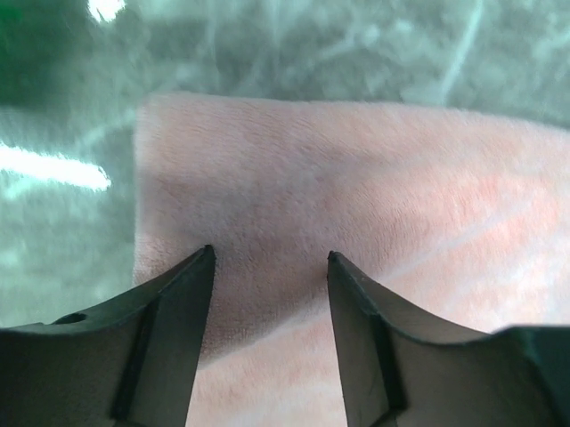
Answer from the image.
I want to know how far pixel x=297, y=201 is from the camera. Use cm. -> 15.4
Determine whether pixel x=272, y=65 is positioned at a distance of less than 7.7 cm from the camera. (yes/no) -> No
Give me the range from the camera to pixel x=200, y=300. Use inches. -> 5.0
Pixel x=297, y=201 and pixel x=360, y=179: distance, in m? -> 0.031
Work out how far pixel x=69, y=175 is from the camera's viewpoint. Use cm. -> 12.8
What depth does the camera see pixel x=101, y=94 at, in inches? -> 4.7
